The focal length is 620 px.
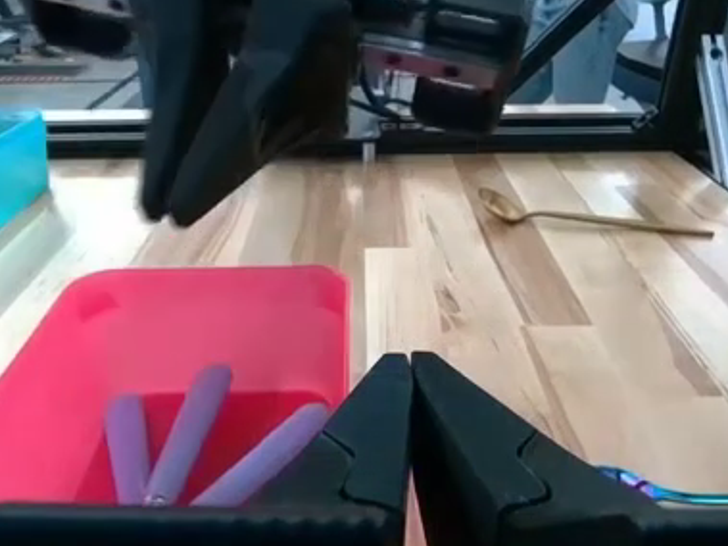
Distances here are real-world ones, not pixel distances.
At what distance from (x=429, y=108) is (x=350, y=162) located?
15.01 inches

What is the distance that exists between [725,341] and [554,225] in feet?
0.538

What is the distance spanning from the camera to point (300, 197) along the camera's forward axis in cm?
54.0

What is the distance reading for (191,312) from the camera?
296mm

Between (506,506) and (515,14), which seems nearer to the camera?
(506,506)

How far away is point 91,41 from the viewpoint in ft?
0.794

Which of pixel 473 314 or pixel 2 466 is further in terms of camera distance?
pixel 473 314

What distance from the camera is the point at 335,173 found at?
0.586 meters

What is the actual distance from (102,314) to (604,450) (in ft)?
0.781

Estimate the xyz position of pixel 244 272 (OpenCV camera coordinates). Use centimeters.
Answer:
(-5.6, 0.0, 29.1)

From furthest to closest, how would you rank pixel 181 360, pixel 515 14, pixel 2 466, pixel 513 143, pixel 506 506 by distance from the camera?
pixel 513 143 > pixel 181 360 > pixel 2 466 > pixel 515 14 > pixel 506 506

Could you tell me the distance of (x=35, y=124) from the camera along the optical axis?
52.3 cm

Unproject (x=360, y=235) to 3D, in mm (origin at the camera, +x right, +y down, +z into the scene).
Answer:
(-3, -28, 471)

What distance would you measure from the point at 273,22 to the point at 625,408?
239mm

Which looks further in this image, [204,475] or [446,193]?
[446,193]

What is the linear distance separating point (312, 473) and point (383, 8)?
179 millimetres

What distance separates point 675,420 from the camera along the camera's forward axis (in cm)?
29.7

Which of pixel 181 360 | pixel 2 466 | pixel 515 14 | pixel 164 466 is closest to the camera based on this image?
pixel 515 14

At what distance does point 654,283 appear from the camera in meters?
0.408

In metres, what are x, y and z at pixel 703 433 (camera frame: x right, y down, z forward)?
(0.157, 0.074, 0.287)

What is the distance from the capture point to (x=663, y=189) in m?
0.548

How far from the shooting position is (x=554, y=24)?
1.872 ft
